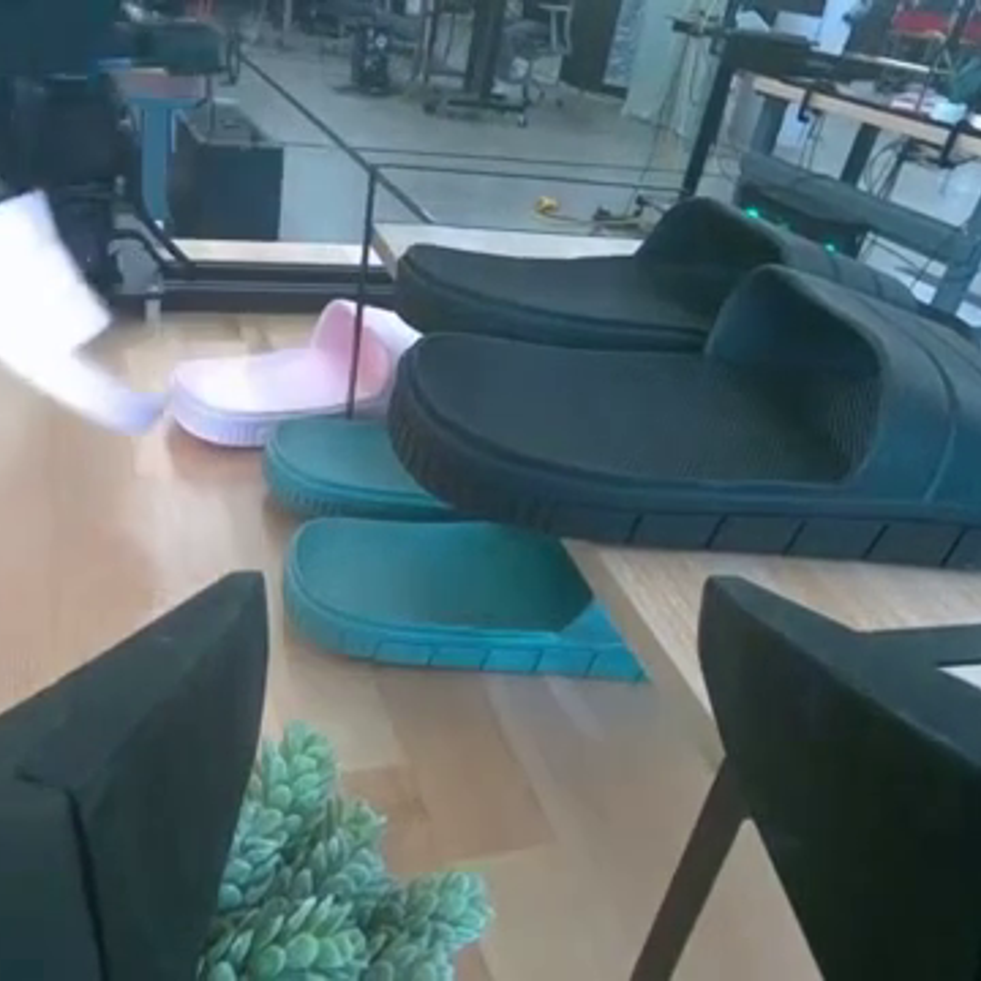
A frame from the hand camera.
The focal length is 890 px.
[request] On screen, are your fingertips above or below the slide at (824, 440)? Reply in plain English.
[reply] The fingertips appear below the slide at (824, 440) in the camera image.
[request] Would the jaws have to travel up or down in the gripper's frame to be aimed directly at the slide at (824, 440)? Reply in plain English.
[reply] In gripper coordinates, the vertical direction toward the slide at (824, 440) is down.
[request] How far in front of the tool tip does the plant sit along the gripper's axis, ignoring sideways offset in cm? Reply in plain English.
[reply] Only counting the approach direction, the plant is forward of the fingertip plane by 3.3 centimeters.
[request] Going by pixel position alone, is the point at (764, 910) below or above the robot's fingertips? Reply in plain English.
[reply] The point at (764, 910) appears below the robot's fingertips in the picture.
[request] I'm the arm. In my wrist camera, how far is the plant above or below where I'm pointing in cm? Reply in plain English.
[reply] On the wrist cam picture, the plant is away from where the fingers aim, vertically, by 8.1 centimeters down.
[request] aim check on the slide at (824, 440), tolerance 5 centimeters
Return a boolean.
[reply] False
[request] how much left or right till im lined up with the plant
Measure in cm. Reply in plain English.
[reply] The horizontal offset in the image from the tool tip to the plant is 2.3 centimeters left.
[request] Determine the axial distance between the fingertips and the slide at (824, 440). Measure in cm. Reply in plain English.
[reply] The forward offset of the slide at (824, 440) from the gripper's fingertips along the gripper's axis is 16.6 centimeters.
